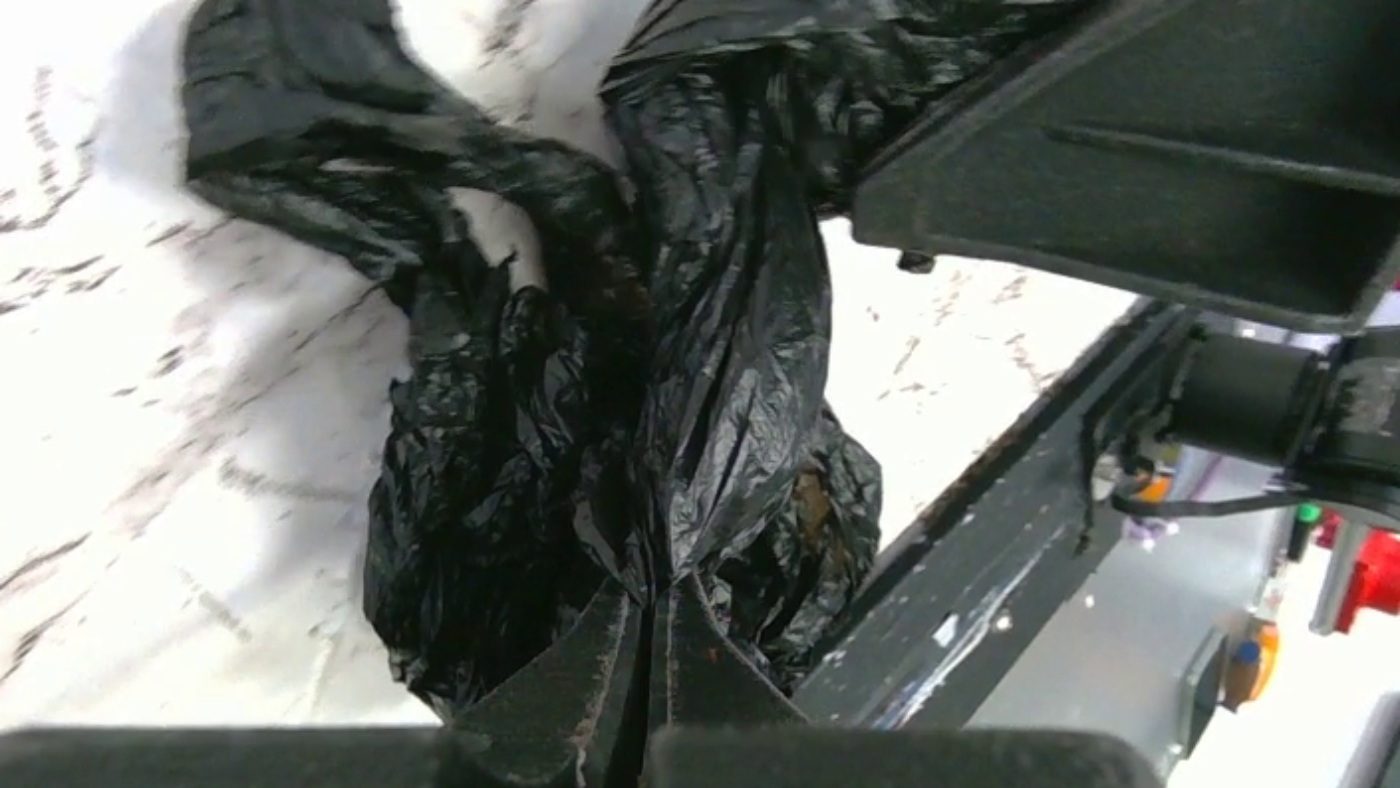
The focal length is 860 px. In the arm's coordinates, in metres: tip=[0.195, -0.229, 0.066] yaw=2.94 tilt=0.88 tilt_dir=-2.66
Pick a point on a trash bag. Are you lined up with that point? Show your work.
Trash bag: pixel (622, 447)
Where the gripper would land if lowered vertically: (486, 492)
Offset right in the image ≈ -0.004 m
Offset up in the image ≈ 0.025 m
Image right, in the arm's axes = (cos(yaw), sin(yaw)) = (cos(2.94), sin(2.94)) = (-0.980, 0.200)
Image up, in the arm's axes = (-sin(yaw), cos(yaw)) = (-0.200, -0.980)
Move = offset right · image right + offset up · image up = -0.004 · (-0.980, 0.200) + 0.025 · (-0.200, -0.980) = (-0.001, -0.025) m
Goal = tip + move = (0.195, -0.229) + (-0.001, -0.025) = (0.194, -0.254) m
Distance to move = √((-0.001)² + (-0.025)²) = 0.025 m
Lined up (within 0.02 m)? 0.025 ≥ 0.02, so no
